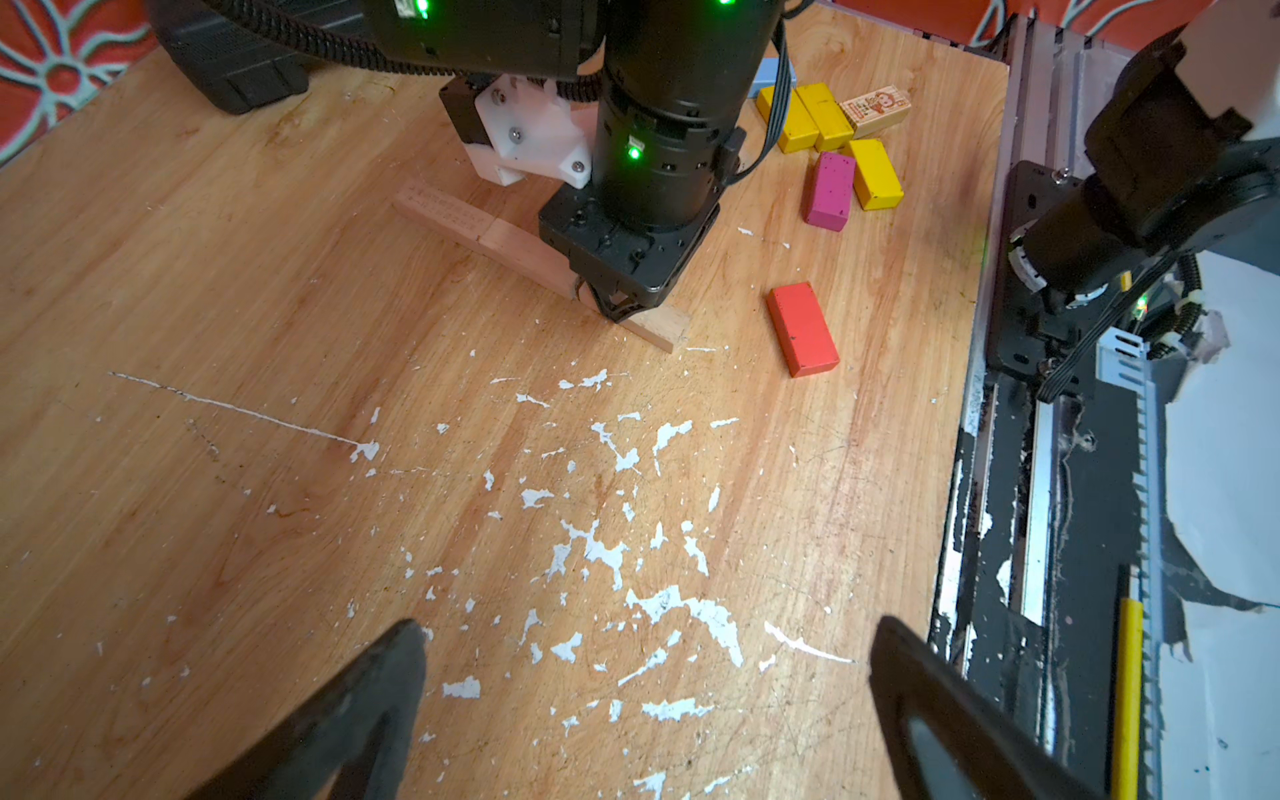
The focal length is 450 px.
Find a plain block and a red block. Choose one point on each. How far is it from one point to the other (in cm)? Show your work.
Plain block: at (829, 198), depth: about 35.1 cm
Red block: at (807, 343), depth: about 30.5 cm
Offset across the image: about 11.5 cm
Depth offset = 35.1 - 30.5 = 4.6 cm
Total distance = sqrt(offset across the image^2 + depth offset^2) = sqrt(11.5^2 + 4.6^2) = 12.4 cm
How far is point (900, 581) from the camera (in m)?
0.267
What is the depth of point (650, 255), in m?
0.211
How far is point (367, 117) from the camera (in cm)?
37.4
